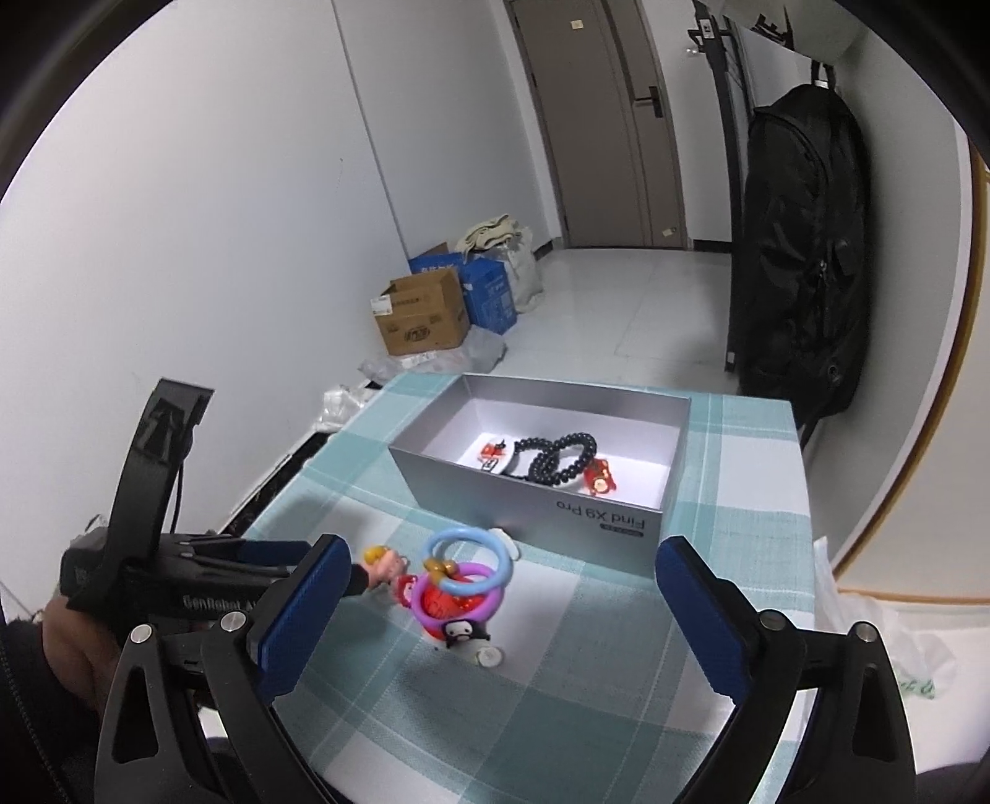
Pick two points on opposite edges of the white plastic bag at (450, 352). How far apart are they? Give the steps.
True size ≈ 50.2 cm
Edge pixels: (362, 362), (505, 346)
Size in the image = sqrt((505 - 362)^2 + (362 - 346)^2) = 144 px
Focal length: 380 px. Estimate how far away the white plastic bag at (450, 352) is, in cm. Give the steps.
Distance = focal length * true size / size in the image = 380 * 50.2 / 144 = 132.5 cm
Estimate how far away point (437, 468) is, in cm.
23.6
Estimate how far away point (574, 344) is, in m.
1.34
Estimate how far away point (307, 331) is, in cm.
103.2
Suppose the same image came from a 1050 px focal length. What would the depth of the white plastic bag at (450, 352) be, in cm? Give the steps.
Distance = focal length * true size / size in the image = 1050 * 50.2 / 144 = 366.0 cm
